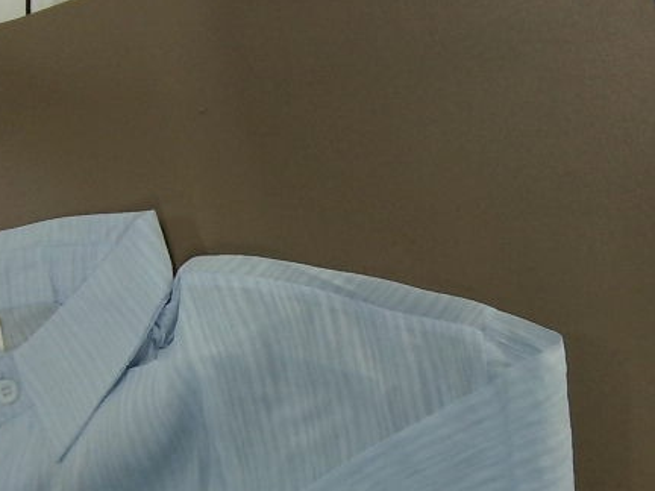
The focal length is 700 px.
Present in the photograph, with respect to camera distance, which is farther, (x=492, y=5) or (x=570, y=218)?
(x=492, y=5)

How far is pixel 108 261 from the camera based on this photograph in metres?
0.348

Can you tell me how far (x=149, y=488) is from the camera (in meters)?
0.328

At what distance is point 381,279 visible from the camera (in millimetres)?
306

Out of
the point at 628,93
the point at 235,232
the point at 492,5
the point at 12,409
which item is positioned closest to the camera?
the point at 628,93

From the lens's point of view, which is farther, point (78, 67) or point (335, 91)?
point (78, 67)

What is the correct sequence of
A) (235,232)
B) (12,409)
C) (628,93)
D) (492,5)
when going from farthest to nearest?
(12,409), (235,232), (492,5), (628,93)

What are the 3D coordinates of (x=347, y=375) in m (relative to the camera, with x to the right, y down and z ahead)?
(0.009, 0.057, 0.305)

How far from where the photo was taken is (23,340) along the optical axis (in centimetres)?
36.4

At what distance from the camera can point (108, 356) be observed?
13.30 inches

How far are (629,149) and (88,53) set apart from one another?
0.269m

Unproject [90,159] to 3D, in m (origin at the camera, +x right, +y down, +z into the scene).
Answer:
(-0.118, -0.043, 0.367)

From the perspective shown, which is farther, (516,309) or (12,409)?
(12,409)

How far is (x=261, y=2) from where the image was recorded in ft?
1.139

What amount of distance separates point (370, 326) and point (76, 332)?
0.147m

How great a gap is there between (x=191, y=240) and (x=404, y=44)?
0.135 m

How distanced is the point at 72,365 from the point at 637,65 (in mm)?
291

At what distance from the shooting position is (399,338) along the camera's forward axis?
0.299 meters

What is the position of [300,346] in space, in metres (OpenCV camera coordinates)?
(-0.012, 0.045, 0.312)

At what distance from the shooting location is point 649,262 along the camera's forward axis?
0.272 metres

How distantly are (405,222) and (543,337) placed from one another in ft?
0.257

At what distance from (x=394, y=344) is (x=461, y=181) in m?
0.077

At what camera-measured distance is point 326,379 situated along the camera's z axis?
0.308 meters
